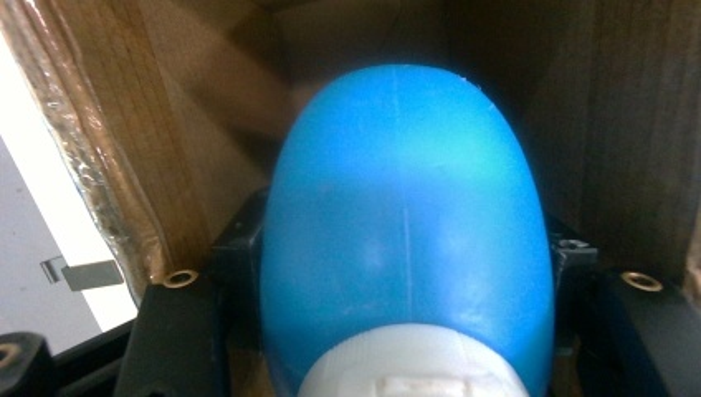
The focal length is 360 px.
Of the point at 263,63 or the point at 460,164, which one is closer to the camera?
the point at 460,164

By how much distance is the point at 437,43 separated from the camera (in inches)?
7.75

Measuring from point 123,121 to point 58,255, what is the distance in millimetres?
322

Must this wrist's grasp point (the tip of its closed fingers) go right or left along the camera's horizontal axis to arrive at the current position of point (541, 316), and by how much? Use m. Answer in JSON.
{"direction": "right", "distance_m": 0.027}

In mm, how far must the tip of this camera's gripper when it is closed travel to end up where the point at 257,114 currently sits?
69

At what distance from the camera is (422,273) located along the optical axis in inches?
2.51

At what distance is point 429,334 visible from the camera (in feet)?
0.195

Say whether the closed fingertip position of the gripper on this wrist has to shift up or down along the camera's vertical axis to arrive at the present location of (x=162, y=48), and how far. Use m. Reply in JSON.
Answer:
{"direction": "up", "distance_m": 0.042}

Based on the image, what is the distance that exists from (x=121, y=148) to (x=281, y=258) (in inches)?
1.43

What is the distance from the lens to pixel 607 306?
0.219 ft

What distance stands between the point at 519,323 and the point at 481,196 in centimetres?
2.4

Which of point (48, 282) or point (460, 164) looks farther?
point (48, 282)

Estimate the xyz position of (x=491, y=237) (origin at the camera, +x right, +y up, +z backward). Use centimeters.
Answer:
(2.6, -0.7, -6.7)

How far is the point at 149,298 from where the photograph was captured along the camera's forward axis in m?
0.065

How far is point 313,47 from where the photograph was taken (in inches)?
7.89

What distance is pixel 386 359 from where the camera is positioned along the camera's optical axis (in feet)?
0.181

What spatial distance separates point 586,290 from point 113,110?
0.327 ft

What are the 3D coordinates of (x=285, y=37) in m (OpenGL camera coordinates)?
(-0.036, 0.089, -0.197)

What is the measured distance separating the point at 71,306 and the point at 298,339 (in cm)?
34.8

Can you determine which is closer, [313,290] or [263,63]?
[313,290]

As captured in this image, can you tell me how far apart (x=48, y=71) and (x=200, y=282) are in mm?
42

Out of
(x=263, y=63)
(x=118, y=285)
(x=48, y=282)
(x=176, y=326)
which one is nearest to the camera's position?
(x=176, y=326)

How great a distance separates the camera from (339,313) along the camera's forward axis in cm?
6.5

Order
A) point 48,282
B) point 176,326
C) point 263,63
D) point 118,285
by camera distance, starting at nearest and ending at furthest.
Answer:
point 176,326 < point 263,63 < point 118,285 < point 48,282

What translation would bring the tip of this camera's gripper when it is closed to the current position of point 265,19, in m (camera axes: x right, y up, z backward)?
(-0.050, 0.092, -0.055)

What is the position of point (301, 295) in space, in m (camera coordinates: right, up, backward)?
(-0.009, -0.018, -0.068)

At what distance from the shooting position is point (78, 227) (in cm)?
27.0
